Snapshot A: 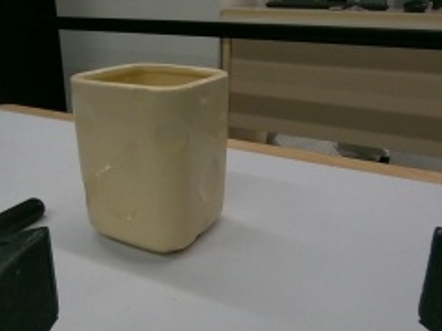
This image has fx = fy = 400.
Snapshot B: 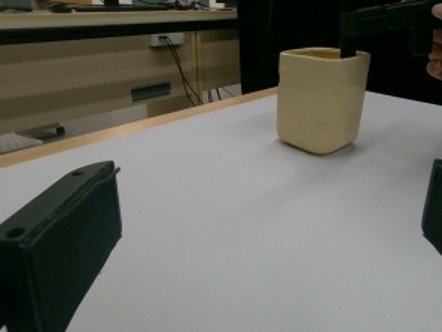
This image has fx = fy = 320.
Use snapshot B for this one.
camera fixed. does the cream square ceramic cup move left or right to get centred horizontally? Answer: left
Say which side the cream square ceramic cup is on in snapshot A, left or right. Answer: left
